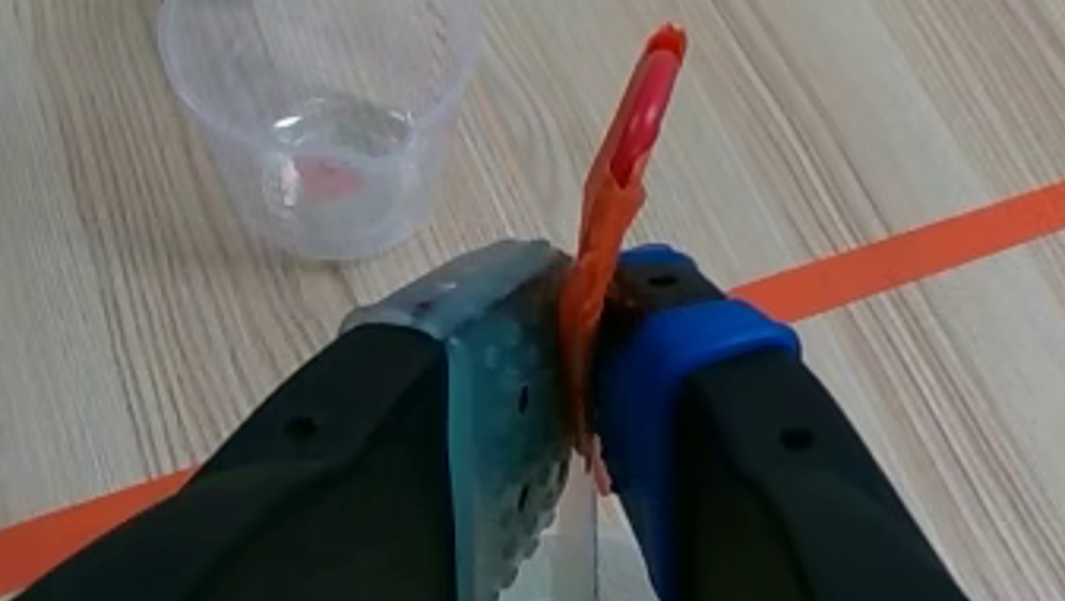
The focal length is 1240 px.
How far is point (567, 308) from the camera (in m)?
0.123
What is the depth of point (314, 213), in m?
0.394
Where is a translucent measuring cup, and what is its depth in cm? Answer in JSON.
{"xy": [320, 39], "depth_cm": 46.3}
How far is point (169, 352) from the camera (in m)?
0.404
